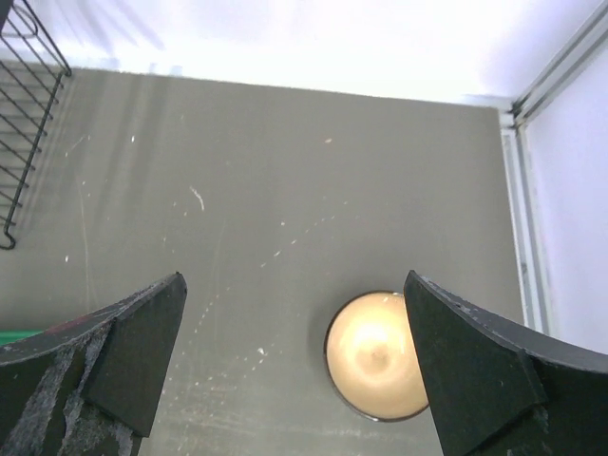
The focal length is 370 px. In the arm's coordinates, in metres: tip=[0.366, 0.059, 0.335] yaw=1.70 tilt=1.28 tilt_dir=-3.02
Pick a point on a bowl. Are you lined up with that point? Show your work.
Bowl: pixel (375, 356)
Spot straight below the gripper: (285, 353)
Gap right in the picture ≈ 0.106 m
Gap up in the picture ≈ -0.004 m
Picture right, in the arm's axes = (cos(yaw), sin(yaw)) = (cos(1.70), sin(1.70)) = (-0.129, 0.992)
Picture up, in the arm's axes = (-sin(yaw), cos(yaw)) = (-0.992, -0.129)
Move = gap right × picture right + gap up × picture up = 0.106 × (-0.129, 0.992) + (-0.004) × (-0.992, -0.129) = (-0.010, 0.106) m
Goal = tip + move = (0.366, 0.059) + (-0.010, 0.106) = (0.356, 0.165) m
Length of the move = √((-0.010)² + 0.106²) = 0.106 m
Lined up (within 0.02 m)? 0.106 ≥ 0.02, so no
